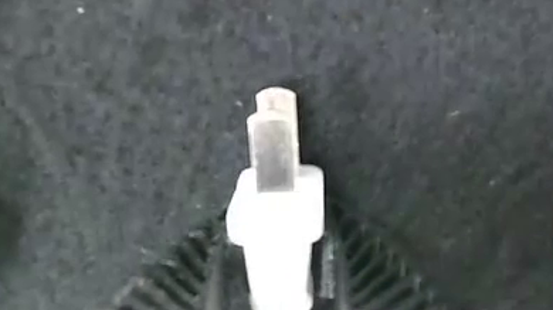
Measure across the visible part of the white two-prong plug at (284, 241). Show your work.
Physical size ≈ 1.5 cm
Edge pixels: (230, 241), (316, 241)
Size in the image = 316 − 230 = 86 px
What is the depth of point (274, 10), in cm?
10.5
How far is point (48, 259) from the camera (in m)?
0.123
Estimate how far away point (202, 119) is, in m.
0.112
